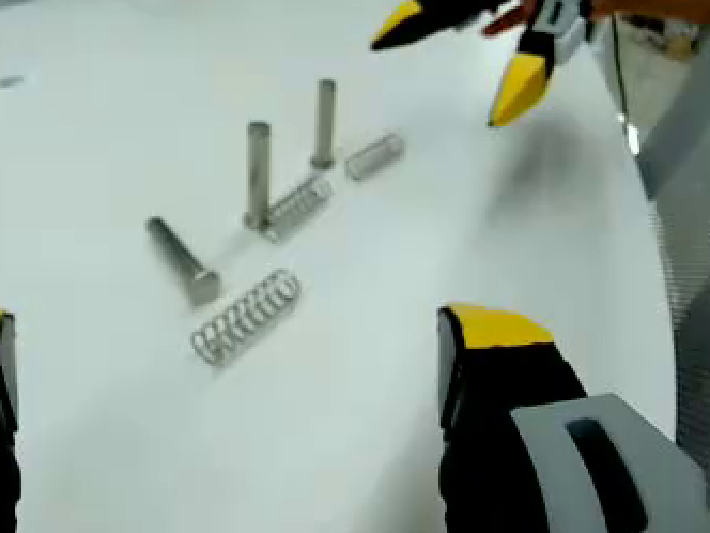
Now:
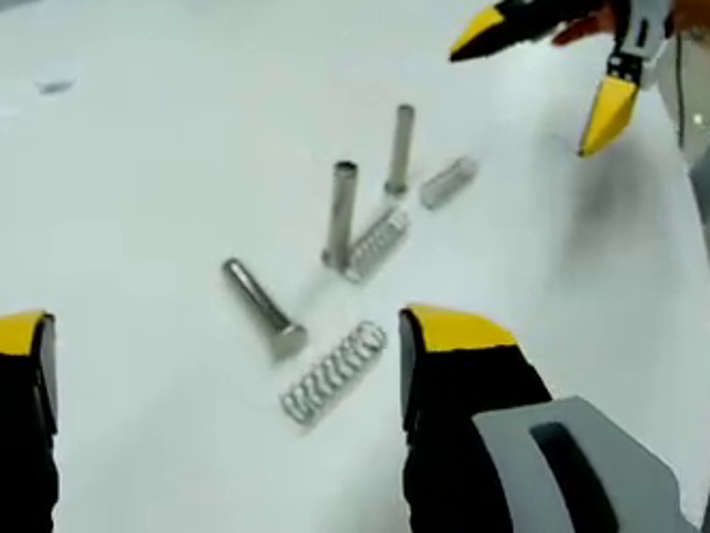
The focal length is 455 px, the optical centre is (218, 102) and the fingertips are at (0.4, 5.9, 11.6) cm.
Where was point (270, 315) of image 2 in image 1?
[188, 266]
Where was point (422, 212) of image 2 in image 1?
[347, 183]
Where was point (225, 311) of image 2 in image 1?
[150, 267]
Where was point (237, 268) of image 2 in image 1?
[160, 226]
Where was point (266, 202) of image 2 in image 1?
[195, 174]
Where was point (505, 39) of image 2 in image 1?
[427, 28]
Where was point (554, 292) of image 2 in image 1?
[480, 252]
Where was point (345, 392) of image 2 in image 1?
[257, 337]
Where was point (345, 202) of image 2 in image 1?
[261, 164]
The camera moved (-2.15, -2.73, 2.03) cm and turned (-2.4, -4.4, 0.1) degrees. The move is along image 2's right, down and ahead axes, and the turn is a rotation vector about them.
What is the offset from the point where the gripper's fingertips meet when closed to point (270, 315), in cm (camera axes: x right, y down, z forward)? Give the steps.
Match in image 1: (188, 266)
Lens distortion: too large to triangulate
Depth by eye ≈ 17.6 cm
Right of the camera ≈ 2.2 cm
Down from the camera ≈ 9.0 cm
From the fingertips = (right, down, depth) - fingertips = (2.2, 9.0, 17.6) - (0.4, 5.9, 11.6) = (1.8, 3.1, 6.0) cm
Between the fingers? no
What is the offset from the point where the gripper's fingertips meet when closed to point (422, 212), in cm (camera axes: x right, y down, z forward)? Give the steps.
Match in image 1: (347, 183)
Lens distortion: too large to triangulate
Depth by eye ≈ 25.0 cm
Right of the camera ≈ 12.3 cm
Down from the camera ≈ 6.7 cm
From the fingertips = (right, down, depth) - fingertips = (12.3, 6.7, 25.0) - (0.4, 5.9, 11.6) = (11.9, 0.8, 13.4) cm
Between the fingers? no
